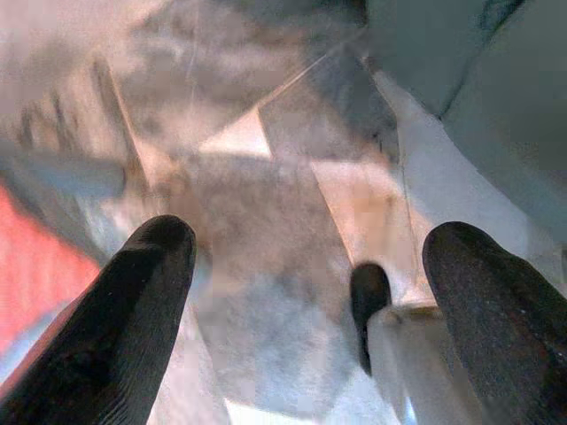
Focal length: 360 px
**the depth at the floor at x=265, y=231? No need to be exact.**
Measured from the camera, the floor at x=265, y=231 is 67 centimetres away.

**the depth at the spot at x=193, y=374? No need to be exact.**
Measured from the camera, the spot at x=193, y=374 is 67 centimetres away.

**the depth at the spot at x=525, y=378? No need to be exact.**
Measured from the camera, the spot at x=525, y=378 is 6 centimetres away.

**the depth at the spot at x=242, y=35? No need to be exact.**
Measured from the camera, the spot at x=242, y=35 is 72 centimetres away.

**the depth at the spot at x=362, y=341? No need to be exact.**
Measured from the camera, the spot at x=362, y=341 is 62 centimetres away.

